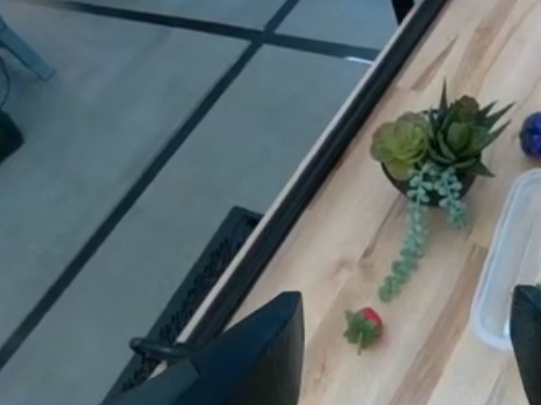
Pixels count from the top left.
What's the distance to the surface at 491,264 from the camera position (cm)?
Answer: Roughly 42 centimetres
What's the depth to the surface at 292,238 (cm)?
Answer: Roughly 60 centimetres
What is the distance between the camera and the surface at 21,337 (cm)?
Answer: Roughly 190 centimetres
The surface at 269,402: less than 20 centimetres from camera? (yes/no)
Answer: Yes
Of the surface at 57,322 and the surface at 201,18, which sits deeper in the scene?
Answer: The surface at 201,18
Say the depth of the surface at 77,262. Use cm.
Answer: Roughly 200 centimetres
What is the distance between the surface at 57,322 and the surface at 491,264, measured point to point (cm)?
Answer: Roughly 173 centimetres
